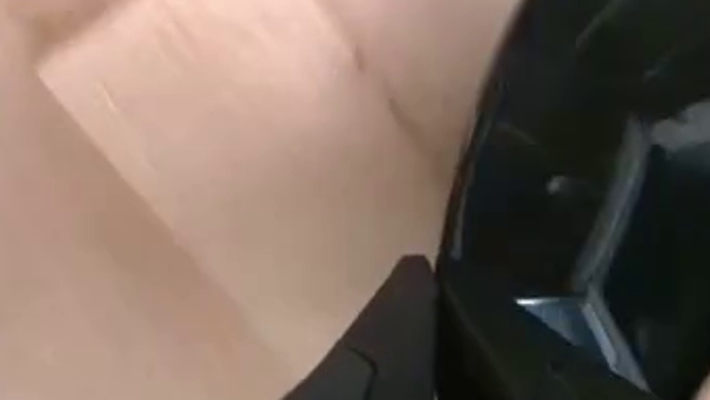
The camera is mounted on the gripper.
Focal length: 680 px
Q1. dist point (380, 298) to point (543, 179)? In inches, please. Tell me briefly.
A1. roughly 2.1 inches

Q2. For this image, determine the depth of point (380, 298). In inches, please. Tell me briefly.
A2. Approximately 3.4 inches.

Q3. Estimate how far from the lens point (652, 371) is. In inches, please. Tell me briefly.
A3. Depth: 5.6 inches.

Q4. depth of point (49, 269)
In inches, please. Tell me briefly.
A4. 4.3 inches.

